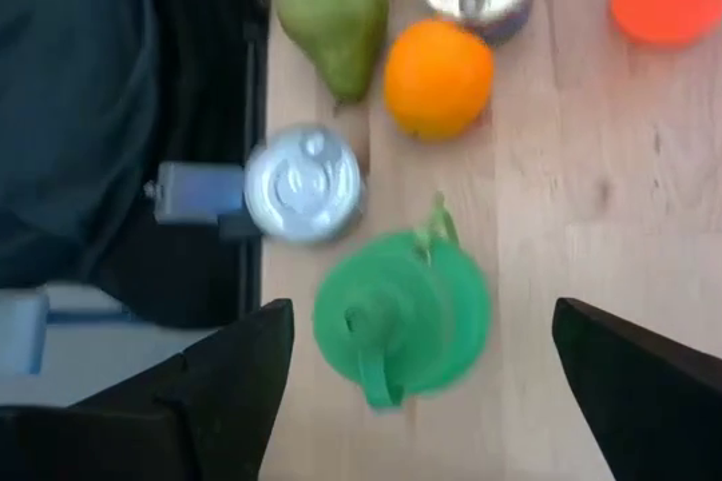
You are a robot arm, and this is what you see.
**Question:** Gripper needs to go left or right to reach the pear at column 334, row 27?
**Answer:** Left.

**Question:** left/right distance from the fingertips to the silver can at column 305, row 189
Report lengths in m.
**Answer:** 0.063 m to the left.

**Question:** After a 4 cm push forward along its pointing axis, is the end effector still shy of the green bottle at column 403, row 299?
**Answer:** No.

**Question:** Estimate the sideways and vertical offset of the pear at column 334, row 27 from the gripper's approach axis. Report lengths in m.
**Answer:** 0.042 m to the left and 0.090 m up.

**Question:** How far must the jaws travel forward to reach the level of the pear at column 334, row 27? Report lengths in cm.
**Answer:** 23.5 cm.

